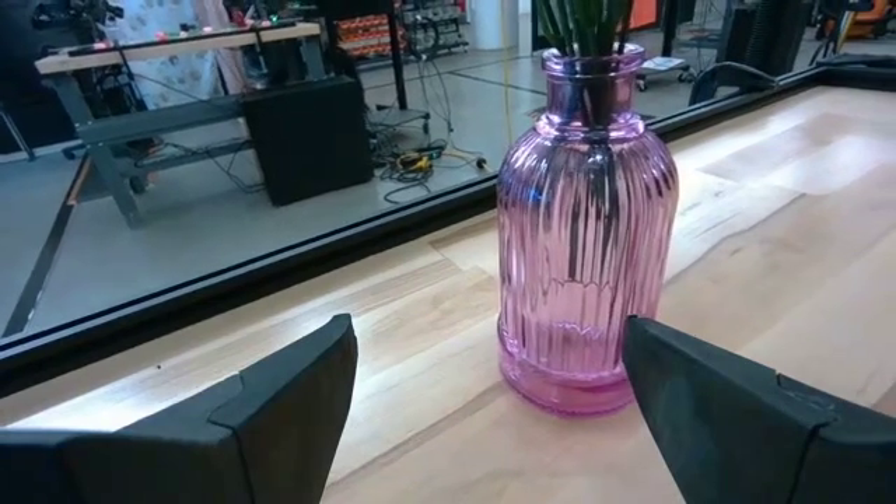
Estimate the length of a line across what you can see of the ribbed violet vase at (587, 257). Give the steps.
Real size ≈ 12.6 cm
Edges: (587, 58), (587, 413)
Apparent size = 413 - 58 = 355 px
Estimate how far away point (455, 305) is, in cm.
24.1
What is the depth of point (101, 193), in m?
2.84
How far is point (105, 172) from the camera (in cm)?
232.1
